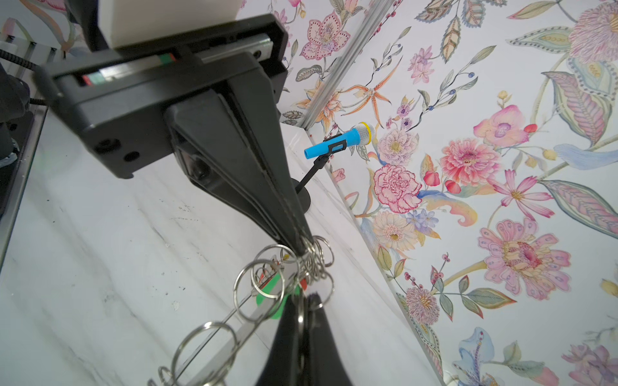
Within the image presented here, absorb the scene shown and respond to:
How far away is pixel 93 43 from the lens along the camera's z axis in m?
0.101

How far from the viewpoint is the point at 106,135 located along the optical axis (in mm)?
74

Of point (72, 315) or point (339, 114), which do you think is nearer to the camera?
point (72, 315)

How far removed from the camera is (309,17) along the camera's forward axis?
654 millimetres

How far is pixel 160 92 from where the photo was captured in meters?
0.078

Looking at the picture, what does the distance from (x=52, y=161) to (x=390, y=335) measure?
74.3 cm

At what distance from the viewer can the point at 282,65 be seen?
0.423ft

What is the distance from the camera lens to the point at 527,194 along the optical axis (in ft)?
1.495

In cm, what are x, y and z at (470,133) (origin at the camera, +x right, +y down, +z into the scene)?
(41.7, -11.5, 53.3)

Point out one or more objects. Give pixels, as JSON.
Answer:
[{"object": "keys", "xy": [267, 298]}]

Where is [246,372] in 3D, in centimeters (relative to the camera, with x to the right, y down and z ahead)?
(-8.3, 27.0, 32.9)

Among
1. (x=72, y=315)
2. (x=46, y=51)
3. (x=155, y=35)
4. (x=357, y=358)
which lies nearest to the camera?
(x=155, y=35)

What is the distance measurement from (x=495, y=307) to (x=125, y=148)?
70.8 cm

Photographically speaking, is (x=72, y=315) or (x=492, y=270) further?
(x=492, y=270)

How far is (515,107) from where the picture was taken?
0.472m

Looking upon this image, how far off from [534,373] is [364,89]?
0.784 metres

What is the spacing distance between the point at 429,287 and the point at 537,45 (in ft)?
1.874

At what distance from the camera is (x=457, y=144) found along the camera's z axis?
21.77 inches
